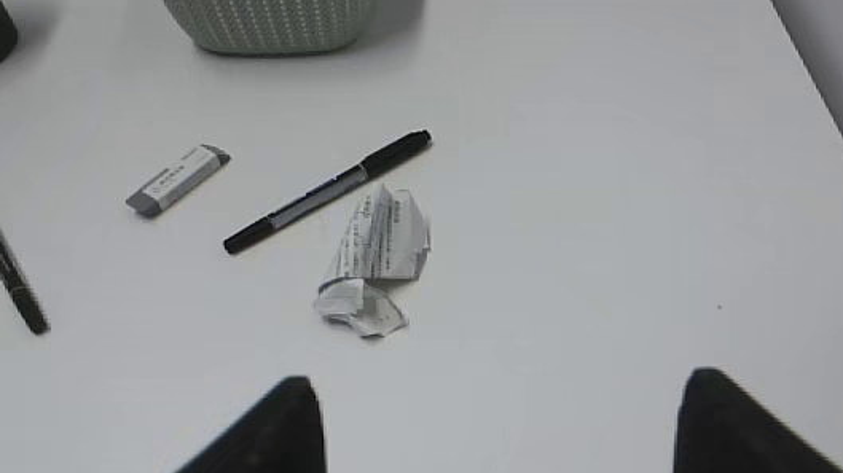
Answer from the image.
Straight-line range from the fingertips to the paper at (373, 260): 29 cm.
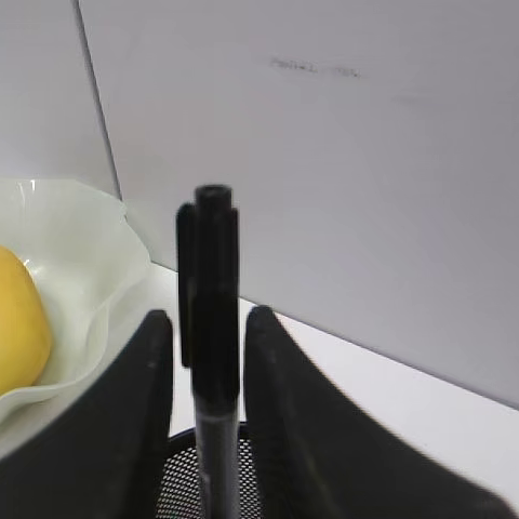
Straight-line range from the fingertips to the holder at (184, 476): 11 cm.
